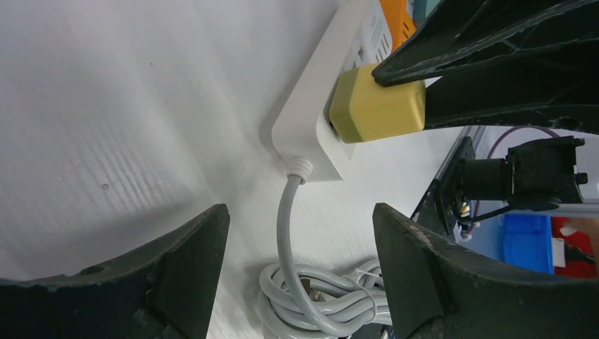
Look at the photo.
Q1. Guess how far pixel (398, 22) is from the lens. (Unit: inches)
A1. The depth is 11.0in.

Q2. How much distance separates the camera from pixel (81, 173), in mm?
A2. Approximately 120mm.

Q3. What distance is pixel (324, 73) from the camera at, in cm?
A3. Roughly 18.3cm.

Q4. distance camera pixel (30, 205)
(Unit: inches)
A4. Looks like 4.3in.

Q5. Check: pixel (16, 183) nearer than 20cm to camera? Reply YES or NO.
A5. YES

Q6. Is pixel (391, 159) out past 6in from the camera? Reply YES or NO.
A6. YES

